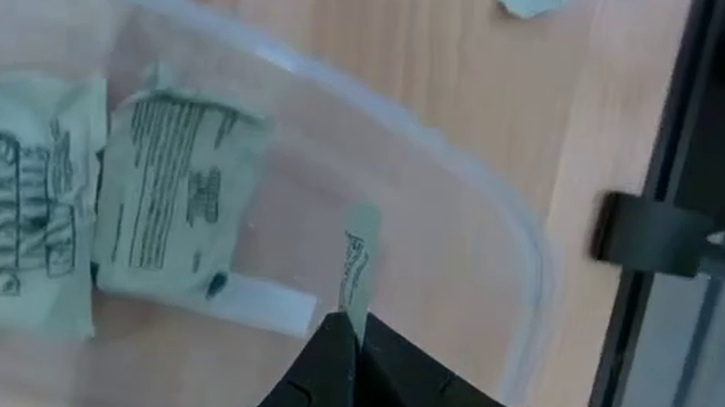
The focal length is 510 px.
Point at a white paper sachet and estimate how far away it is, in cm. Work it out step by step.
Pixel: (26, 117)
Edge pixels: (12, 327), (31, 71)
Apparent size = sqrt((31 - 12)^2 + (327 - 71)^2) = 257 px
Physical size ≈ 5.3 cm
Distance from the camera = focal length * physical size / apparent size = 510 * 5.3 / 257 = 10.5 cm
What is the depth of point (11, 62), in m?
0.104
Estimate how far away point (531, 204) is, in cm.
16.3
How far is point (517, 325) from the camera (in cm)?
17.1
